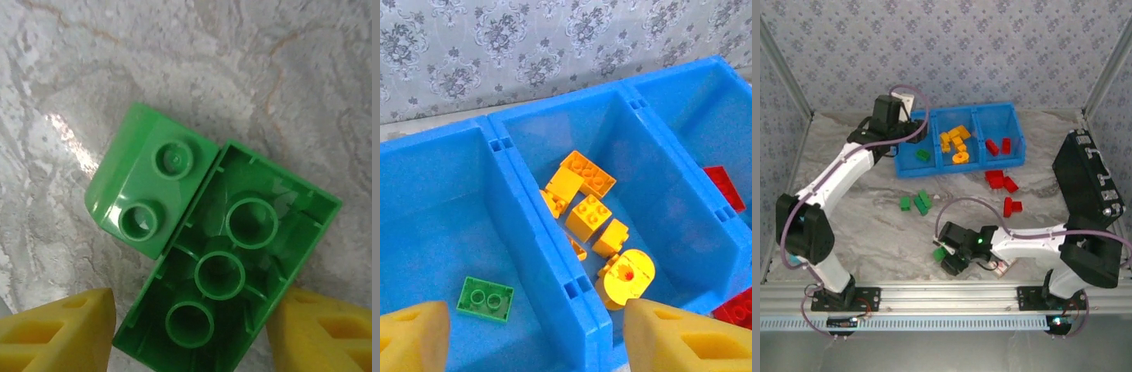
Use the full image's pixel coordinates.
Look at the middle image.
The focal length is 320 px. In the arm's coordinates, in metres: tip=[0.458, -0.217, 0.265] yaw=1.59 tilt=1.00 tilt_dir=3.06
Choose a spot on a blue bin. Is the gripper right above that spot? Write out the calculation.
Blue bin: pixel (526, 221)
Going straight down, the gripper lands at: (497, 369)
Offset right in the picture: about 0.013 m
Offset up in the picture: about 0.098 m
Picture right, in the arm's axes = (cos(yaw), sin(yaw)) = (cos(1.59), sin(1.59)) = (-0.019, 1.000)
Picture up, in the arm's axes = (-sin(yaw), cos(yaw)) = (-1.000, -0.019)
Move = offset right * picture right + offset up * picture up = 0.013 * (-0.019, 1.000) + 0.098 * (-1.000, -0.019) = (-0.098, 0.011) m
Target = tip + move = (0.458, -0.217) + (-0.098, 0.011) = (0.360, -0.206) m
Length of the move = sqrt((-0.098)^2 + 0.011^2) = 0.099 m
Lined up (within 0.02 m)? 0.099 >= 0.02, so no
